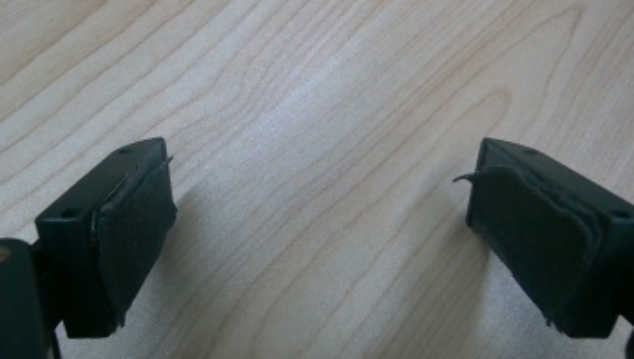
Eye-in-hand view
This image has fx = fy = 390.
1. Checking: how far is pixel <96, 251> from my camera right now in cm? Number only.
6.0
2. Give the depth of pixel <46, 33> relative to the camera. Use cm. Number only.
12.3
3. What depth would a depth sensor at the camera report for pixel <518, 26> in cm? Number only.
13.6
4. Pixel <564, 214> and pixel <26, 100>: which is further from the camera?
pixel <26, 100>
5. How far away from the viewer does pixel <205, 106> sit in cm? Number only.
11.6
